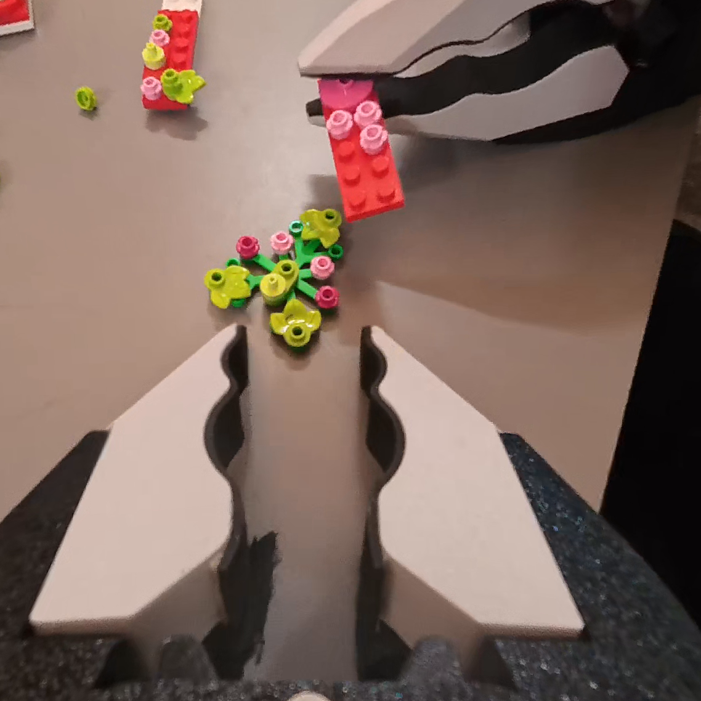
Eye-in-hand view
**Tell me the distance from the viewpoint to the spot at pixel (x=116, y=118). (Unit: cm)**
Approximately 18.6 cm

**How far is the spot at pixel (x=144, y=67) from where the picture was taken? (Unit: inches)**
Approximately 7.2 in

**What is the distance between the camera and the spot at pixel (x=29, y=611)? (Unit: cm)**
Approximately 5.7 cm

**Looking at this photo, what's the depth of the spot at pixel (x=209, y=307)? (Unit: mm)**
Approximately 159 mm

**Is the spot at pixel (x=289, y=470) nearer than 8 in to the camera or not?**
Yes

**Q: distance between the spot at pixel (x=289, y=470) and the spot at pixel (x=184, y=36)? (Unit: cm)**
Approximately 17.2 cm

